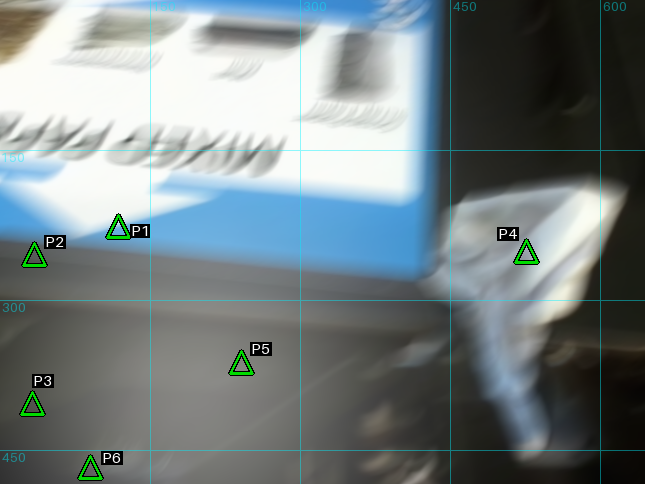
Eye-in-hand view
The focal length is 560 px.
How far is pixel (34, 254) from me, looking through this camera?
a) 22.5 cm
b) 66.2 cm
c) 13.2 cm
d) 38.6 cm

a

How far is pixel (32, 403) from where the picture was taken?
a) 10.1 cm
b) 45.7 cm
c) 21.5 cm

b

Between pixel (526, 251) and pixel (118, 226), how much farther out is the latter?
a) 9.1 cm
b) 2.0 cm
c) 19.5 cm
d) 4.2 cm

a

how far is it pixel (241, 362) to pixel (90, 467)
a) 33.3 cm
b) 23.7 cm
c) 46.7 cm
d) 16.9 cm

d

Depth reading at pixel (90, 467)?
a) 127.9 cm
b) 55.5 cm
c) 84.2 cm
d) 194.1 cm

b

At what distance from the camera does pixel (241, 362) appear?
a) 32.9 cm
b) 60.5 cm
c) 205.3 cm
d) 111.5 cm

b

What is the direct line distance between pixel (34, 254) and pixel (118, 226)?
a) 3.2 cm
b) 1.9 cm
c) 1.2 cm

a

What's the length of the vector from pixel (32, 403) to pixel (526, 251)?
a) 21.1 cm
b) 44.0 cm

b

